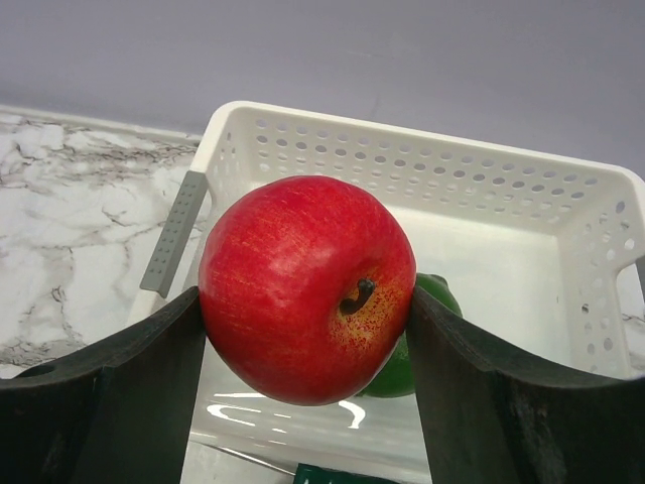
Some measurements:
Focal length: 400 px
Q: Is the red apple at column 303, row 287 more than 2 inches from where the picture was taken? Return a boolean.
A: True
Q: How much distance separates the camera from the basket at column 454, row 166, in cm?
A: Looks like 28.8 centimeters.
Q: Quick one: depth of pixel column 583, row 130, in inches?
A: Roughly 11.6 inches from the viewpoint.
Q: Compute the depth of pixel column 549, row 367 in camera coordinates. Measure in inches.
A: 2.9 inches.
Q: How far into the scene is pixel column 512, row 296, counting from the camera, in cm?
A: The camera is 30.7 centimeters from pixel column 512, row 296.
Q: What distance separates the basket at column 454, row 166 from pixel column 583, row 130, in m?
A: Just about 0.104 meters.
